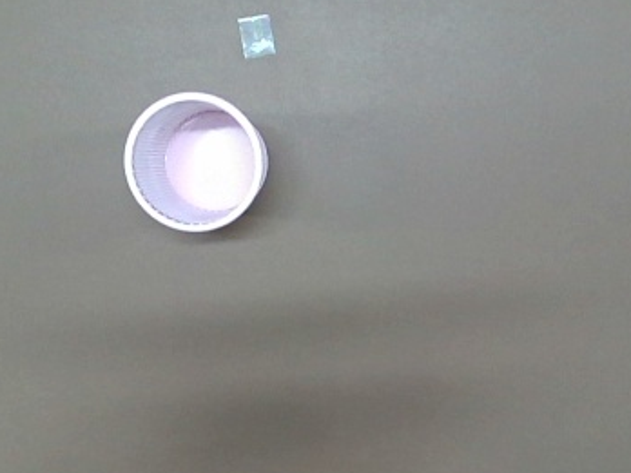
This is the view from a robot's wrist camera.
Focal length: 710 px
(1) I'd like to know the distance between the spot at pixel <561, 218> and the spot at pixel <285, 96>.
(1) 11.2 cm
(2) 23.9 cm
Solution: (2) 23.9 cm
(2) what's the real distance the spot at pixel <272, 392> to the spot at pixel <269, 403>
Solution: 1.0 cm
(3) distance from camera to the spot at pixel <189, 401>?
(1) 57.8 cm
(2) 39.6 cm
Solution: (1) 57.8 cm
